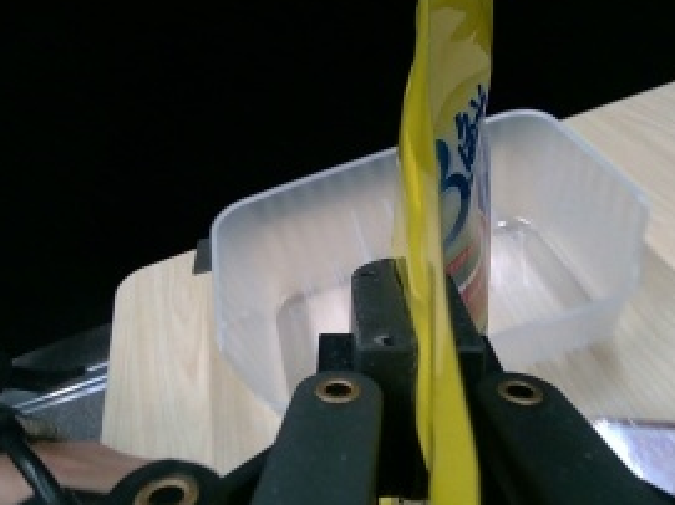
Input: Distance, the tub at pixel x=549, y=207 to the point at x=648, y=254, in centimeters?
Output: ~7.3 centimeters
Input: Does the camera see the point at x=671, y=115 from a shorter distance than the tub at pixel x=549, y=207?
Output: No
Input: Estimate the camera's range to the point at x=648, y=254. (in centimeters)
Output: ~36.8 centimeters
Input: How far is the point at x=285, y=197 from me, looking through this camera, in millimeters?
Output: ~371 millimeters
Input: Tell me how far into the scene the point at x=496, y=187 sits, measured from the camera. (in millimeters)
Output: ~401 millimeters
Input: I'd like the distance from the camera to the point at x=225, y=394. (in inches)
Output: ~14.6 inches
